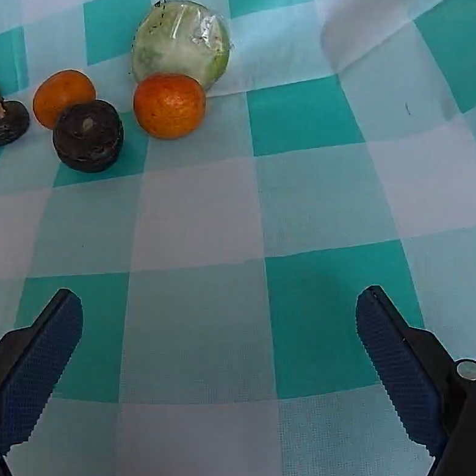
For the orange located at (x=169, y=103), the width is 37 mm.
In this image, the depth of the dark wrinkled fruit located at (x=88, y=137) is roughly 190 mm.
